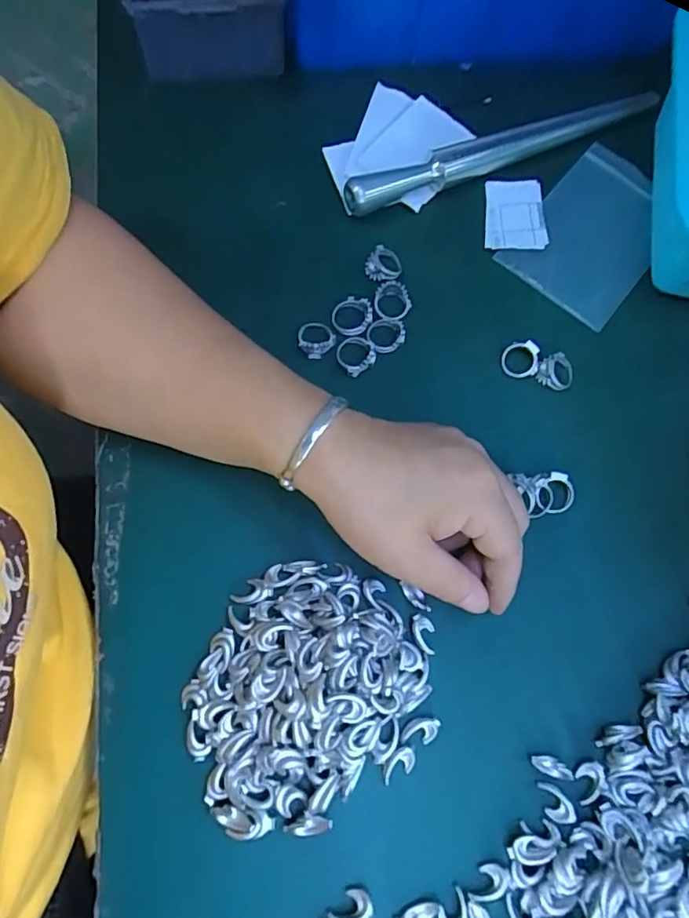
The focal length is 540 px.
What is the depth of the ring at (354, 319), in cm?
31.7
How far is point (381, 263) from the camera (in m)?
0.322
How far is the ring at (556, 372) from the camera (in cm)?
31.5
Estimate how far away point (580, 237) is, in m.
0.347
